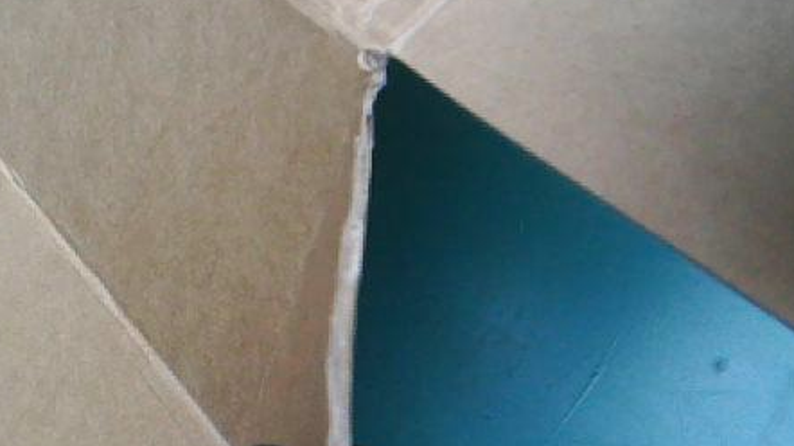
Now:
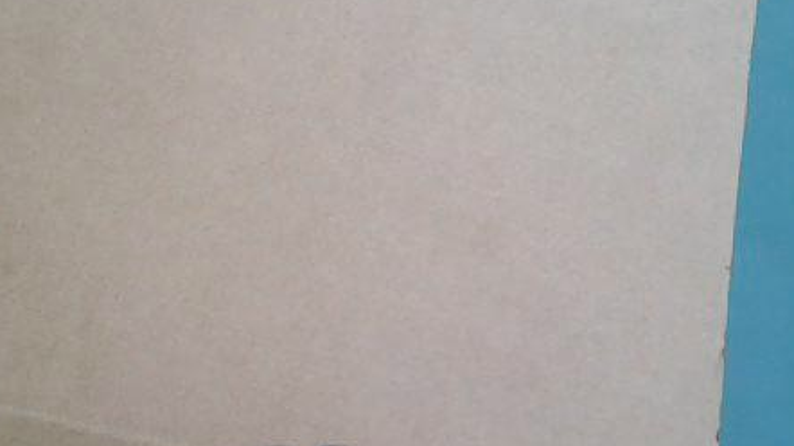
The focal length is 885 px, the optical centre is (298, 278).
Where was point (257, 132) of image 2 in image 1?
out of view
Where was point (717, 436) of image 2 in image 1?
out of view
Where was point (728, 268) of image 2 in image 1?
out of view
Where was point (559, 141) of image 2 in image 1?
out of view
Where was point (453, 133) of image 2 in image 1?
out of view
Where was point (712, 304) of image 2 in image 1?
out of view
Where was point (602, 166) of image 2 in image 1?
out of view
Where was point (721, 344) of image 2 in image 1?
out of view
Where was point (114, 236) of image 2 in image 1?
out of view
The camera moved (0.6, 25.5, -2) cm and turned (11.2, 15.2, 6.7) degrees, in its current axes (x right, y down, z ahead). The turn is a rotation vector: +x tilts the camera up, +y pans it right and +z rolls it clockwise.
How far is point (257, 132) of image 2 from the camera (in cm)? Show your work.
Match in image 1: out of view, so can't triangulate
Estimated depth ≈ 27.7 cm
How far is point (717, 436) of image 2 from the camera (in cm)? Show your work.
Match in image 1: out of view, so can't triangulate
Estimated depth ≈ 25.1 cm
